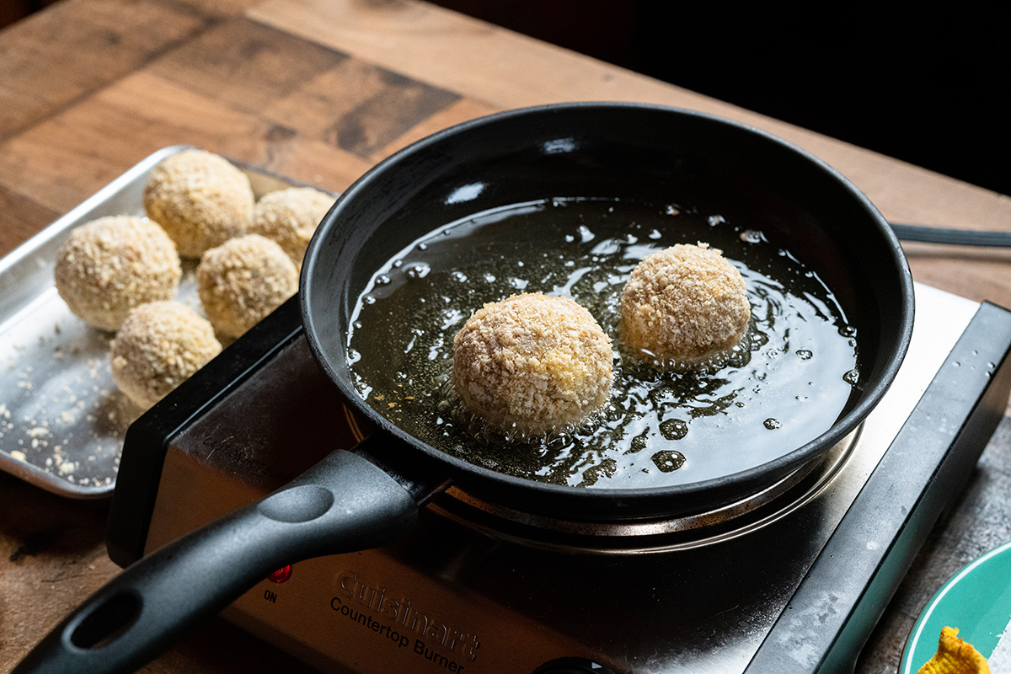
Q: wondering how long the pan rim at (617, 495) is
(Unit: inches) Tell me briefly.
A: The real-world length of the pan rim at (617, 495) comes to approximately 9.8 inches.
